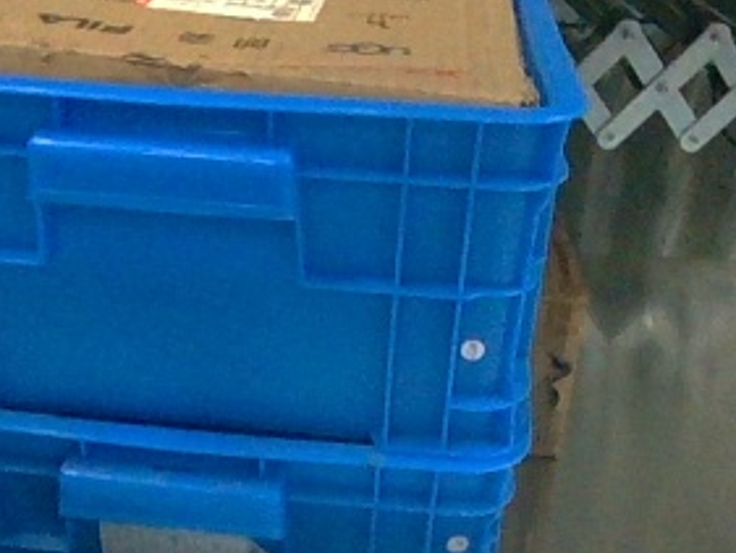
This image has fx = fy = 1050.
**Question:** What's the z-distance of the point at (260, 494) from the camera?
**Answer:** Approx. 45.4 centimeters

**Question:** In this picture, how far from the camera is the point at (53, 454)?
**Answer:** Approx. 47.0 centimeters

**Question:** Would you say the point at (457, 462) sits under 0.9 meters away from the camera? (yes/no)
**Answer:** Yes

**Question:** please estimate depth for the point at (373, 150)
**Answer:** Approx. 40.2 centimeters

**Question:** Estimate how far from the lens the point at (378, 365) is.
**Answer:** Approx. 44.6 centimeters

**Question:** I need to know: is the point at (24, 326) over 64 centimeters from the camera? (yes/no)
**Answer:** No

